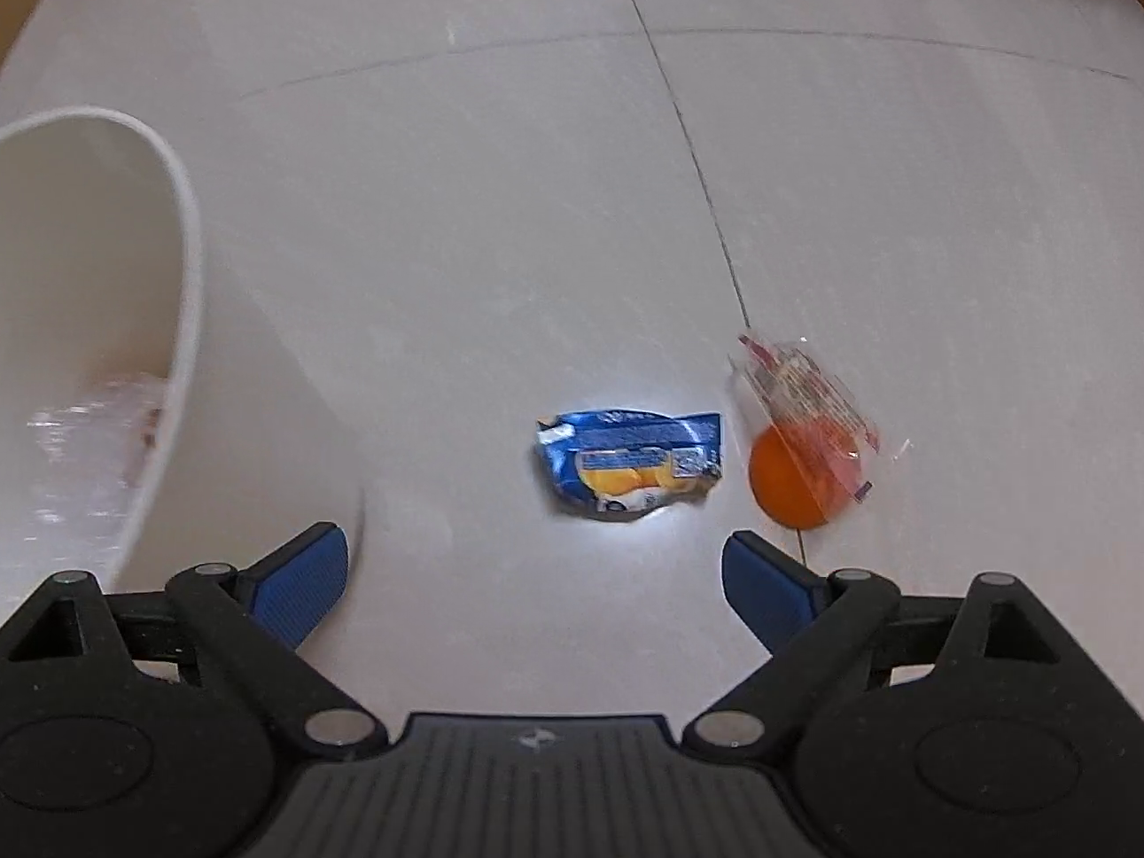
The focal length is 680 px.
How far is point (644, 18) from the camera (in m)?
0.565
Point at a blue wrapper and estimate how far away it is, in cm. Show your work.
Pixel: (615, 462)
Edge pixels: (545, 461), (720, 461)
Span in the image = 720 - 545 = 175 px
True span ≈ 10.1 cm
Distance = focal length · true span / span in the image = 680 · 10.1 / 175 = 39.2 cm
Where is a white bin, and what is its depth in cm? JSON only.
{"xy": [50, 265], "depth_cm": 27.8}
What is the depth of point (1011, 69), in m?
0.544
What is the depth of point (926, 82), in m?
0.532
